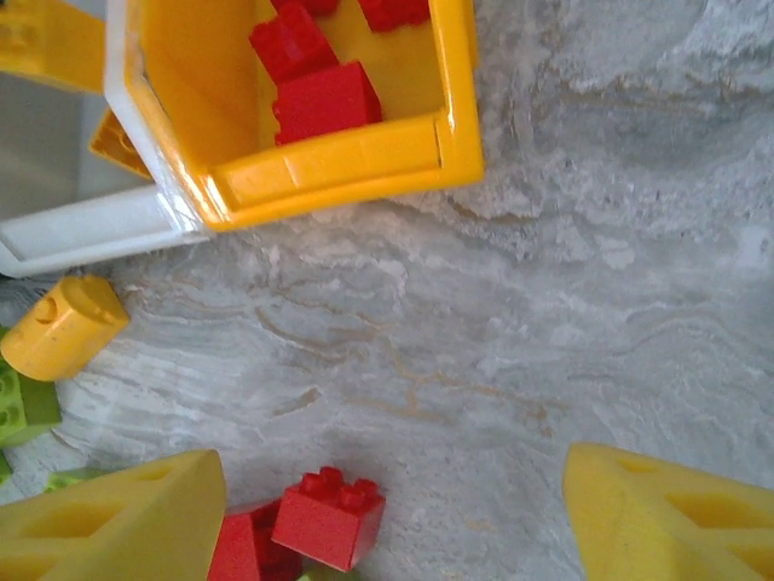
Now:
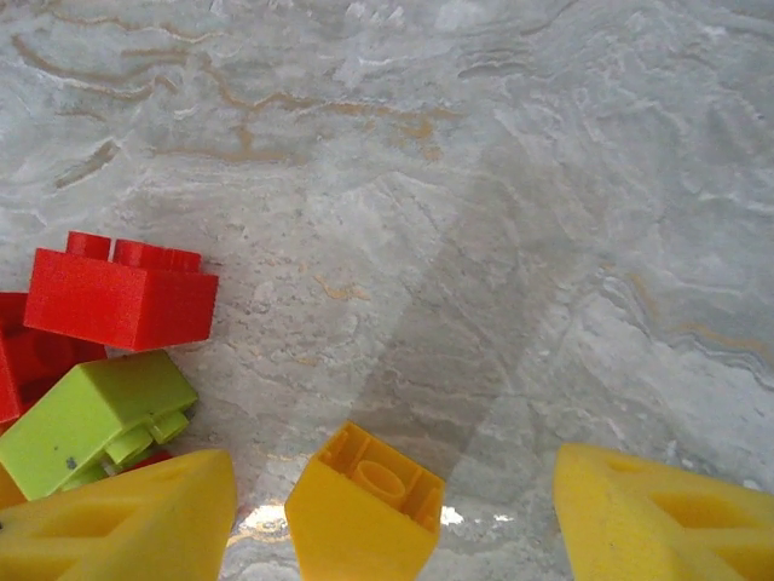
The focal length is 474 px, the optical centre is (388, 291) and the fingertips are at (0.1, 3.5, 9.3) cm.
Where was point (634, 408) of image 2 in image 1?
out of view
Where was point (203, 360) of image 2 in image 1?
[370, 559]
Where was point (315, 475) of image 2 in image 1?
out of view
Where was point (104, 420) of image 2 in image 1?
out of view
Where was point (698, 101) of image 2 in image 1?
[746, 421]
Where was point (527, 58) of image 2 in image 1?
[617, 372]
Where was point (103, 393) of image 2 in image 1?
out of view
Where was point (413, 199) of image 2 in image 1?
[531, 463]
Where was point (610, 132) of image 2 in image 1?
[679, 434]
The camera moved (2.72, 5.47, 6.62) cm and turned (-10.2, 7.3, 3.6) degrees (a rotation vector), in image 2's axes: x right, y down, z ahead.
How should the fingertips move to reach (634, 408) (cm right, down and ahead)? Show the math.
In image 1: out of view, so can't triangulate
Estimated depth ~ 11.9 cm
Right of the camera = (x - centre x) * depth / focal length = (634 - 388) * 11.9 / 474 = 6.2 cm
Down from the camera = (y - centre y) * depth / focal length = (408 - 291) * 11.9 / 474 = 2.9 cm
From the fingertips = (right, down, depth) - fingertips = (6.2, 2.9, 11.9) - (0.1, 3.5, 9.3) = (6.1, -0.6, 2.6) cm
Between the fingers? no
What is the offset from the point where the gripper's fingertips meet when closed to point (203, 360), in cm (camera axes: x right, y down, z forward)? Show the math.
In image 1: (370, 559)
Lens distortion: small
With the camera's turn undone = (370, 559) rotated by (10.2, -7.3, -3.6) degrees = (326, 461)
Shift in x = 326 - 203 = 123 px
Pixels from centre = 326 - 388 = -62 px
Depth = (focal length * move right - pixels from centre * move ahead) / shift = (474 * 2.72 - (-62) * 6.62) / 123 = (1289.28 - (-410.44)) / 123 = 1699.72 / 123 = 13.8 cm
Right of the camera = (x - centre x) * depth / focal length = (203 - 388) * 13.8 / 474 = -5.4 cm
Down from the camera = (y - centre y) * depth / focal length = (360 - 291) * 13.8 / 474 = 2.0 cm
From the fingertips = (right, down, depth) - fingertips = (-5.4, 2.0, 13.8) - (0.1, 3.5, 9.3) = (-5.5, -1.5, 4.5) cm
Between the fingers? no
